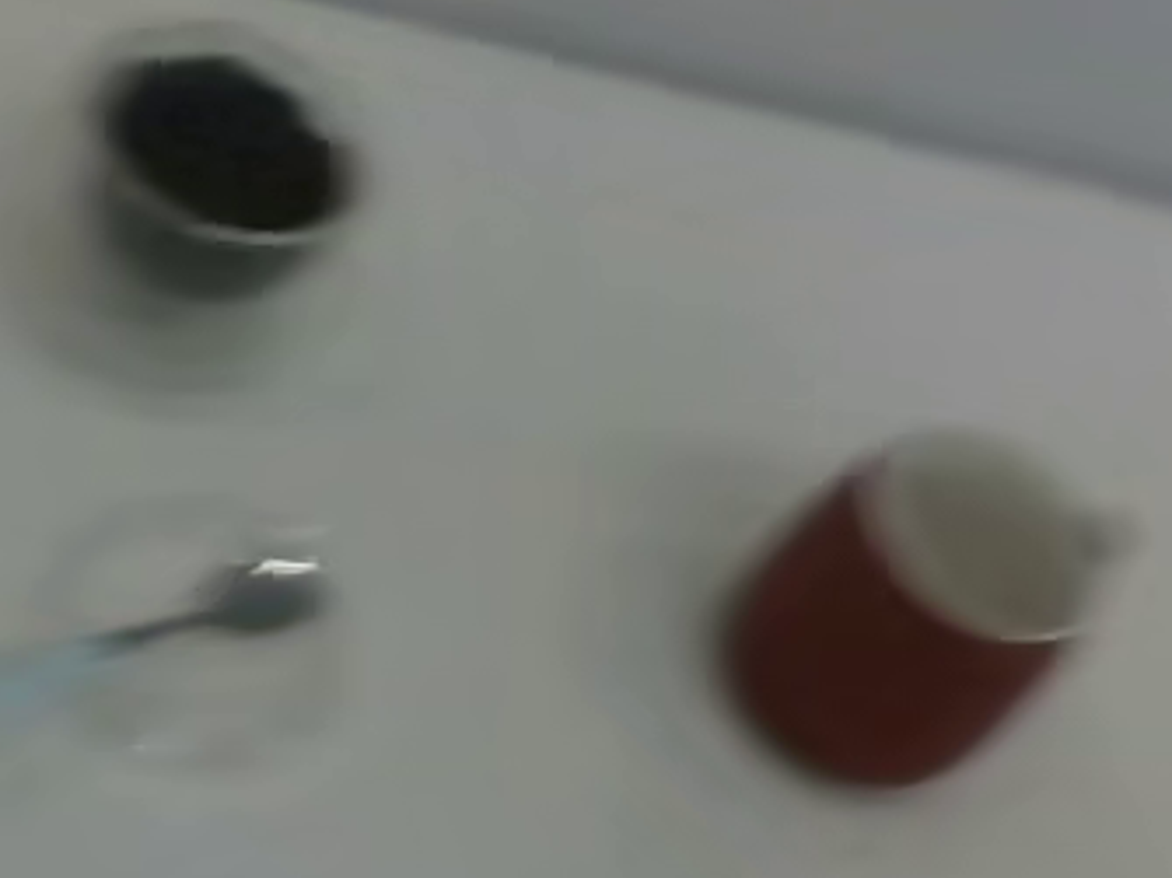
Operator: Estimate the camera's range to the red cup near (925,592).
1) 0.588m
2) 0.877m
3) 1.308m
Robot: 1
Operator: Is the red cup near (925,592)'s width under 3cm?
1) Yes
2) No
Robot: 2
